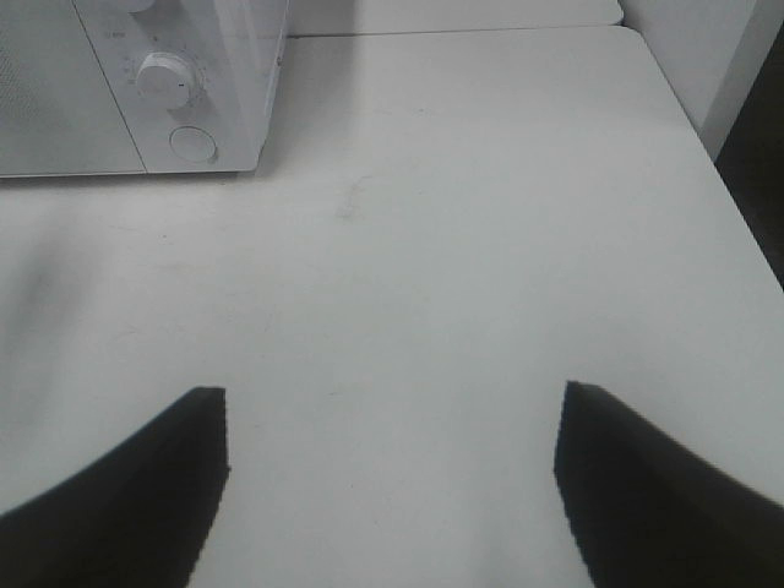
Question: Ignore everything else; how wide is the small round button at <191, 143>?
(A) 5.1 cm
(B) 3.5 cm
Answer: B

